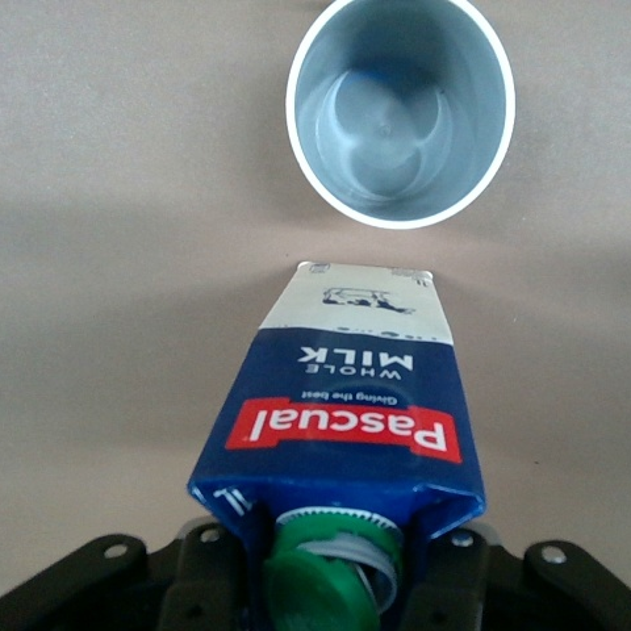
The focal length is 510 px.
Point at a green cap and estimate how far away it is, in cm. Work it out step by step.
Location: (330, 571)
Opposite edges: (263, 569), (400, 569)
Apparent size = 400 − 263 = 137 px
True size ≈ 3.0 cm
Depth = focal length × true size ÷ apparent size = 510 × 3.0 ÷ 137 = 11.2 cm
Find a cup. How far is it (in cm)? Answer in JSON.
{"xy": [401, 91], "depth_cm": 25.9}
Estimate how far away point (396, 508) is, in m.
0.115
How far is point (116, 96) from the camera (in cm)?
25.9
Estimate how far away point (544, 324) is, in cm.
30.0
